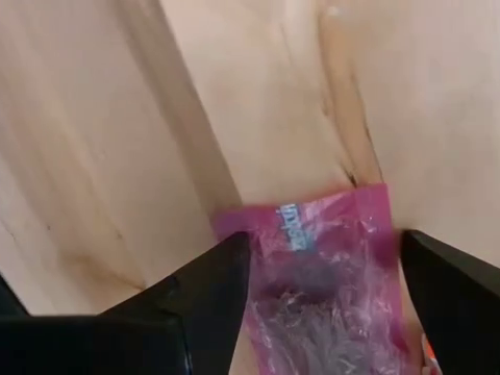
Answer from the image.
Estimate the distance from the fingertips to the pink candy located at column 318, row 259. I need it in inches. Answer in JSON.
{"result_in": 0.3}

